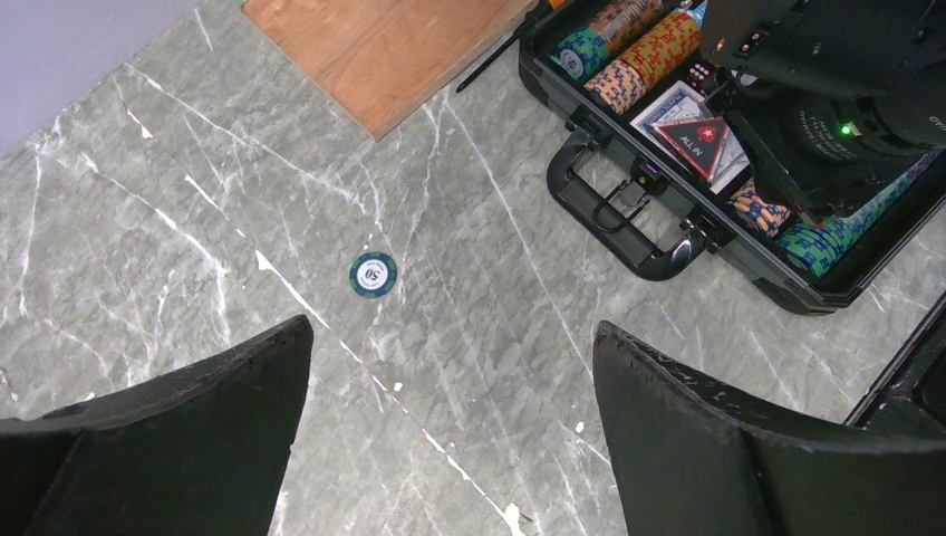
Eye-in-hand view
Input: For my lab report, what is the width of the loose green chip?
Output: 40 millimeters.
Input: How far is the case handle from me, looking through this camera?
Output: 380 millimeters.
